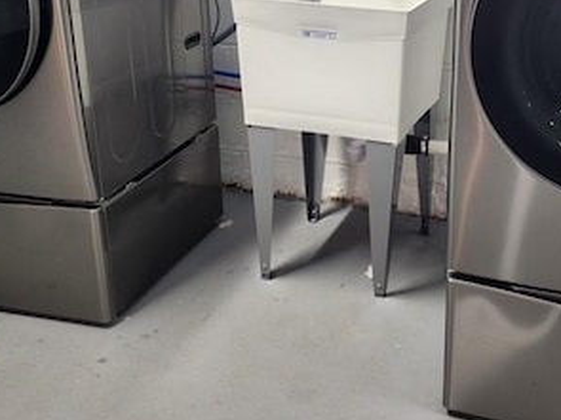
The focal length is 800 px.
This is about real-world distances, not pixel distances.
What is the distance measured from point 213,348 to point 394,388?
44cm

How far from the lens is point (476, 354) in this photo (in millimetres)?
1577

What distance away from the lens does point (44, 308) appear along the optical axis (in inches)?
82.0

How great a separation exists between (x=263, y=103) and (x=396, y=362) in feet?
2.33

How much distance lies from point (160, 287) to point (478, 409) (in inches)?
37.0

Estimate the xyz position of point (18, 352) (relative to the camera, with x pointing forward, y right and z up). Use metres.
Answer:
(1.98, -0.60, -0.32)

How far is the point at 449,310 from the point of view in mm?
1561

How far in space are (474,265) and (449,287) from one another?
8 cm

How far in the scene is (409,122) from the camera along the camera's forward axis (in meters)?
2.01

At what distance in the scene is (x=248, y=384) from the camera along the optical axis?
1.81m

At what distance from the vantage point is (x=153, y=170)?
7.03 ft

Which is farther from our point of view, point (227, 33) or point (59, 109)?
point (227, 33)

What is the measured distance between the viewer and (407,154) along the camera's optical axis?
2.42 m

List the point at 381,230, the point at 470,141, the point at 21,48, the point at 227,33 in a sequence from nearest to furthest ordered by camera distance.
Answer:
the point at 470,141
the point at 21,48
the point at 381,230
the point at 227,33

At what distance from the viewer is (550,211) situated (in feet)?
4.53

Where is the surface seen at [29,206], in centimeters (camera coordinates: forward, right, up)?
(197, -59, 1)

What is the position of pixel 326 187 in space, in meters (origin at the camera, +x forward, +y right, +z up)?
(2.63, 0.15, 0.08)

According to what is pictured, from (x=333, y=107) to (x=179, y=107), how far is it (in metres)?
0.49

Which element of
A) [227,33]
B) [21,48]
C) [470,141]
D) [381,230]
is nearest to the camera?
[470,141]

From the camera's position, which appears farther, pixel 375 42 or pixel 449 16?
pixel 449 16

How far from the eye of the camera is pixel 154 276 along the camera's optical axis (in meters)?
2.21

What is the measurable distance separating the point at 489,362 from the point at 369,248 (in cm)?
81

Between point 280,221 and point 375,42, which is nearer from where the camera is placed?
point 375,42
